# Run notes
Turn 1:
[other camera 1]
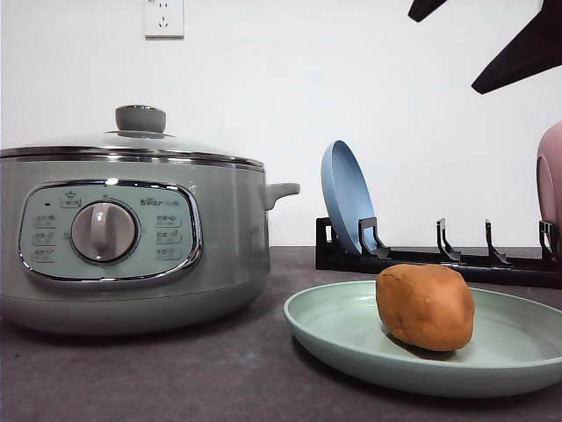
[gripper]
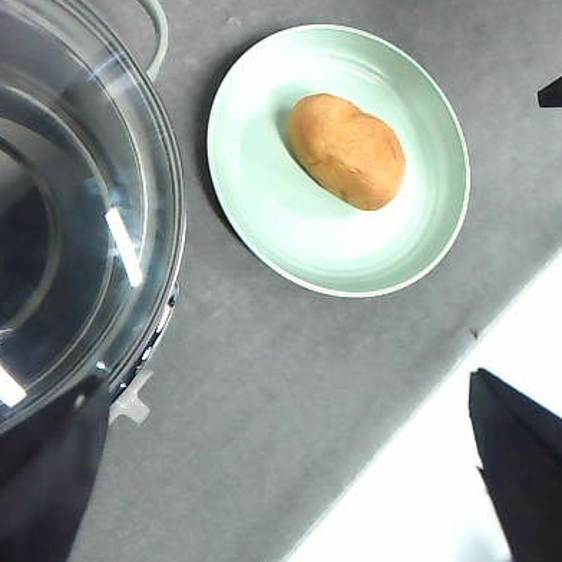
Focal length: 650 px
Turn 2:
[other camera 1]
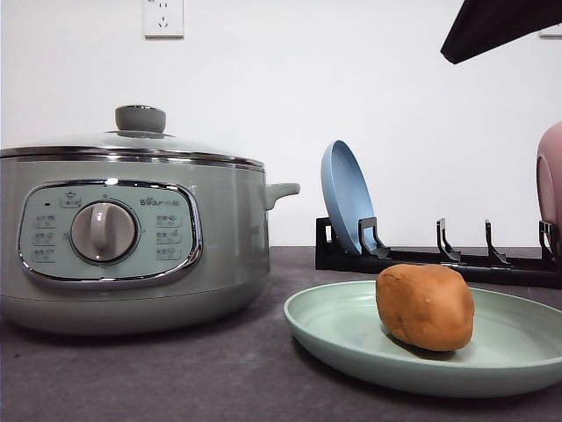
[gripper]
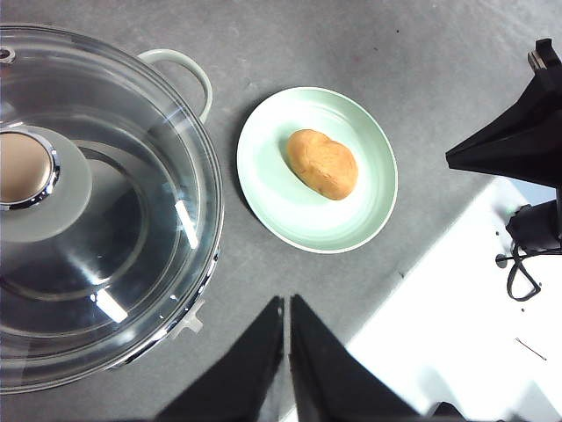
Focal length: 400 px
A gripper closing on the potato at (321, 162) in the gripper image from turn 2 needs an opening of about 2.4 inches.
